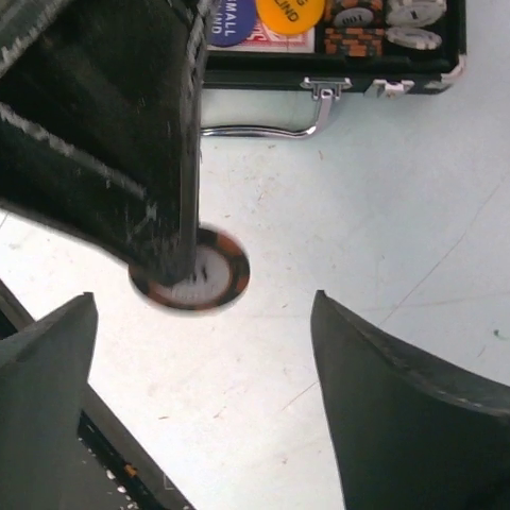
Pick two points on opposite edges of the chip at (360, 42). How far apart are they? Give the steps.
Real span ≈ 3.9 cm
Opposite edges: (324, 42), (383, 42)
Span in the image = 383 - 324 = 59 px
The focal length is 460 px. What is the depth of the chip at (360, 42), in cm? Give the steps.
Distance from the camera = focal length * real span / span in the image = 460 * 3.9 / 59 = 30.4 cm
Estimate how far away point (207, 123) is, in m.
0.346
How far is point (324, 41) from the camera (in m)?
0.326
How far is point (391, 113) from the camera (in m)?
0.348
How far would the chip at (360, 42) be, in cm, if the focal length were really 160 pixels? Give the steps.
Distance from the camera = focal length * real span / span in the image = 160 * 3.9 / 59 = 10.6 cm
